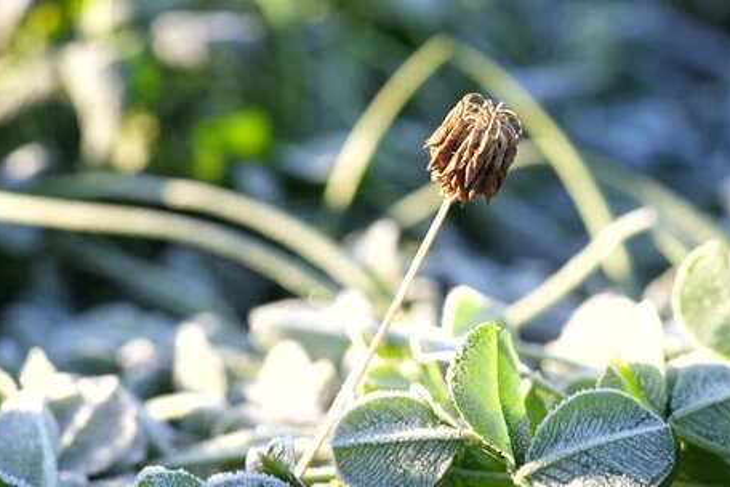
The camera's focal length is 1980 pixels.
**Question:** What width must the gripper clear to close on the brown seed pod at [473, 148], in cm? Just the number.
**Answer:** 1.5

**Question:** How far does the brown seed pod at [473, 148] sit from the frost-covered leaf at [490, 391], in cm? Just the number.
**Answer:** 3.8

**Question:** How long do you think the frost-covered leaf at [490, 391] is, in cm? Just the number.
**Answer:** 2.1

